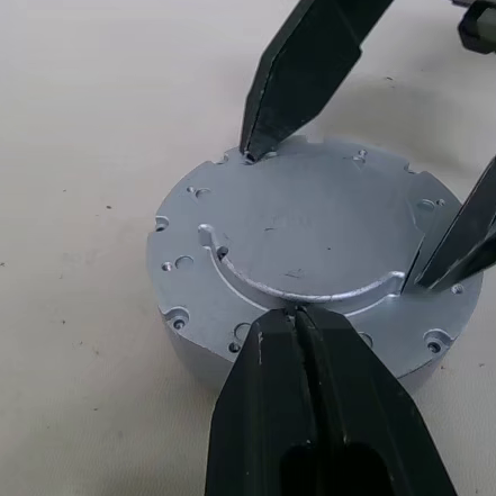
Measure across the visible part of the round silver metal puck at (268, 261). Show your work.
Real size ≈ 6.9 cm
Opposite edges: (147, 268), (416, 253)
Apparent size = sqrt((416 - 147)^2 + (268 - 253)^2) = 269 px
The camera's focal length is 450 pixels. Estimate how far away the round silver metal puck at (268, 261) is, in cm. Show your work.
Depth = focal length * real size / apparent size = 450 * 6.9 / 269 = 11.5 cm
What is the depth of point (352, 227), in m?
0.12
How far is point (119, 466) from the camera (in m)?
0.11
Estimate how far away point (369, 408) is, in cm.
6.3
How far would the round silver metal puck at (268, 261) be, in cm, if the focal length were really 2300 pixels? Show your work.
Depth = focal length * real size / apparent size = 2300 * 6.9 / 269 = 59.0 cm
